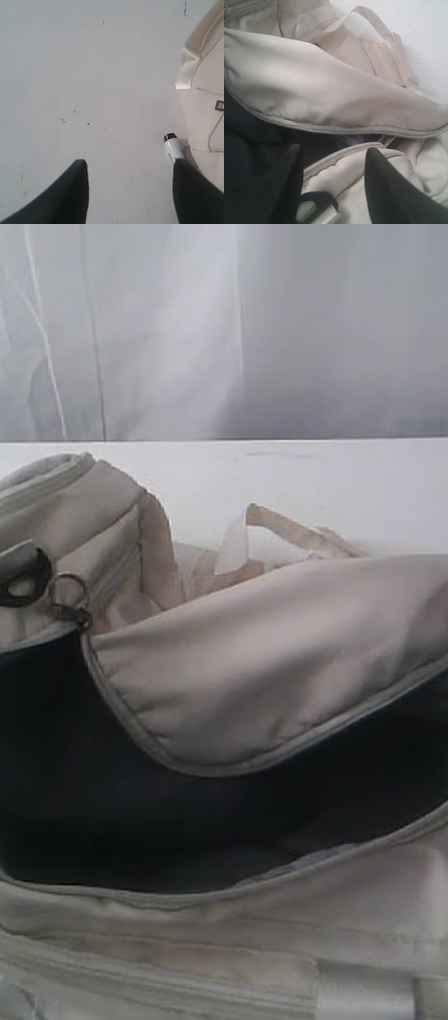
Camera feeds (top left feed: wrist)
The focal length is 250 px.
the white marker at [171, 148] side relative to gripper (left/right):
Right.
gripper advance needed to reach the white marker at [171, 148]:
10.5 cm.
